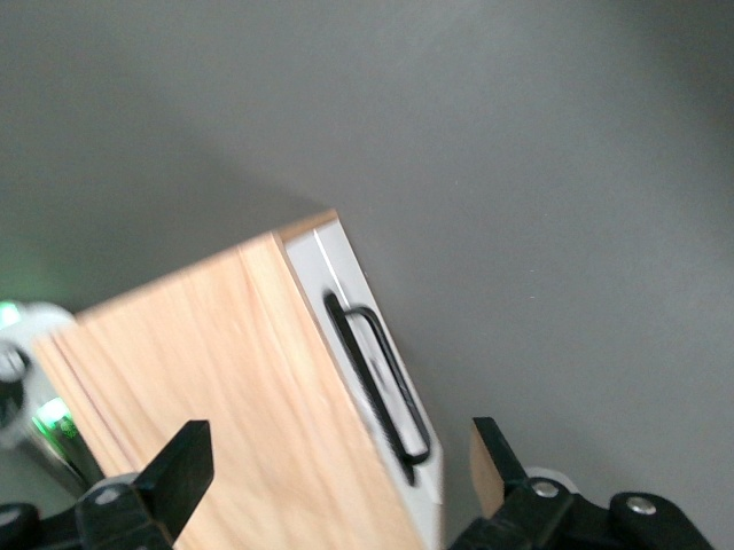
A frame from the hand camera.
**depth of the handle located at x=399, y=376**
0.398 meters

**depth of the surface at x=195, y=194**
0.562 meters

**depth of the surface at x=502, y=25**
0.462 meters

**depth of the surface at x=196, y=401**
0.381 meters

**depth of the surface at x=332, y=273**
0.431 meters

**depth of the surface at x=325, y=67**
0.500 meters

